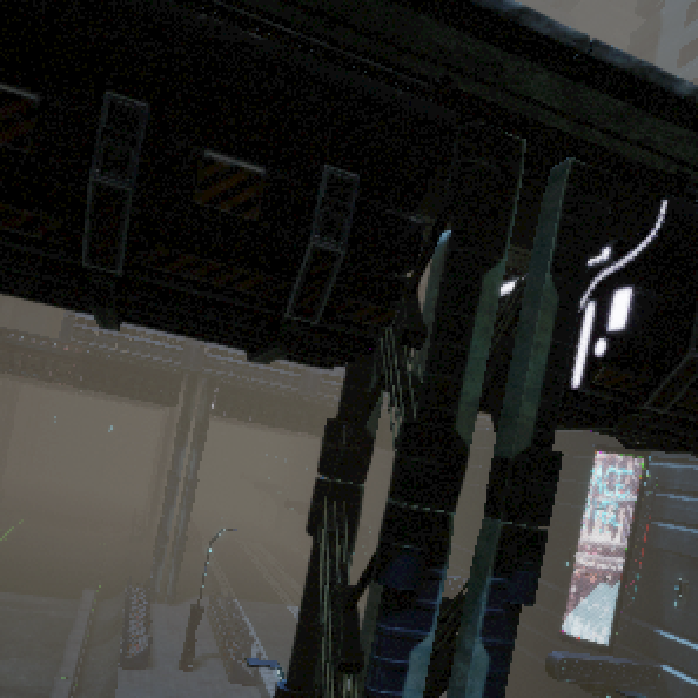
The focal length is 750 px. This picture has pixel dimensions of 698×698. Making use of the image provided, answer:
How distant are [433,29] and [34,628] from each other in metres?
36.0

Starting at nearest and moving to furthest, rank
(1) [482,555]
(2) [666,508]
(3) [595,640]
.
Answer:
1. (1) [482,555]
2. (2) [666,508]
3. (3) [595,640]

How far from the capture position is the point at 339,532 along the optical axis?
25.6 feet

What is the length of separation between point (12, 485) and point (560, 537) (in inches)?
2620

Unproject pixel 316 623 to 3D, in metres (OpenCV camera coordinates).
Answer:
(-0.32, 2.80, 7.30)

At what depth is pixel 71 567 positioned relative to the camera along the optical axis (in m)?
48.9

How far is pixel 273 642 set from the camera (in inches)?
1348

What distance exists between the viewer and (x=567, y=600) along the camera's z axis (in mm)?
25591

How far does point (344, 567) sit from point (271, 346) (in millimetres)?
2624

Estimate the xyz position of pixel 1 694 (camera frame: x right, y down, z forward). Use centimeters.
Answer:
(-1201, 1217, 2596)

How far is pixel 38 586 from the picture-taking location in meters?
42.5

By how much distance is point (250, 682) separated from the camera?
27541 millimetres

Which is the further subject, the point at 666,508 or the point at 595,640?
the point at 595,640

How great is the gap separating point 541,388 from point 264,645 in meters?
31.1

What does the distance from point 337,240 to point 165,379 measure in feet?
115

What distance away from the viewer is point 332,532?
7.79m

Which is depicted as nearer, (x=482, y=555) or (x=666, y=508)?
(x=482, y=555)

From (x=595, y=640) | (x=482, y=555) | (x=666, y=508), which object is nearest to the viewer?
(x=482, y=555)

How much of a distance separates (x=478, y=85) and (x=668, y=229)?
1.78 meters

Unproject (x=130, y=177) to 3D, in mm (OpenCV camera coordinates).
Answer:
(-1268, -964, 4913)

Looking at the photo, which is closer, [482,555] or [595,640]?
[482,555]

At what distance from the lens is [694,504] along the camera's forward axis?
20.8 m

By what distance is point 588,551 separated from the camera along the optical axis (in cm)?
2552
